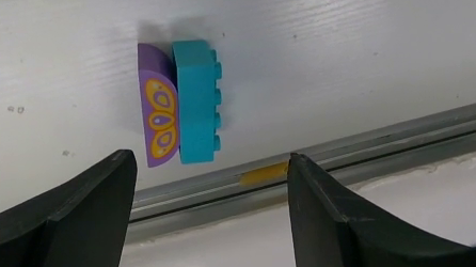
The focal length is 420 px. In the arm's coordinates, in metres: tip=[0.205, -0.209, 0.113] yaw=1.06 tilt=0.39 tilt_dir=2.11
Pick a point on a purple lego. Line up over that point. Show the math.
Purple lego: at (155, 66)
Where the gripper would land: (182, 71)
Error right in the image ~ -0.014 m
Error up in the image ~ 0.002 m
Image right, in the arm's axes = (cos(yaw), sin(yaw)) = (cos(1.06), sin(1.06)) = (0.489, 0.872)
Image up, in the arm's axes = (-sin(yaw), cos(yaw)) = (-0.872, 0.489)
Move = error right * image right + error up * image up = -0.014 * (0.489, 0.872) + 0.002 * (-0.872, 0.489) = (-0.009, -0.011) m
Goal = tip + move = (0.205, -0.209) + (-0.009, -0.011) = (0.196, -0.220) m
Distance to move = sqrt((-0.009)**2 + (-0.011)**2) = 0.014 m
Lined up already (within 0.02 m)? 0.014 < 0.02, so yes
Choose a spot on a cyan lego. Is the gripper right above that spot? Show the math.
Cyan lego: at (197, 69)
Where the gripper would land: (182, 71)
Error right in the image ~ 0.008 m
Error up in the image ~ 0.001 m
Image right, in the arm's axes = (cos(yaw), sin(yaw)) = (cos(1.06), sin(1.06)) = (0.489, 0.872)
Image up, in the arm's axes = (-sin(yaw), cos(yaw)) = (-0.872, 0.489)
Move = error right * image right + error up * image up = 0.008 * (0.489, 0.872) + 0.001 * (-0.872, 0.489) = (0.003, 0.007) m
Goal = tip + move = (0.205, -0.209) + (0.003, 0.007) = (0.208, -0.202) m
Distance to move = sqrt(0.003**2 + 0.007**2) = 0.008 m
Lined up (within 0.02 m)? 0.008 < 0.02, so yes
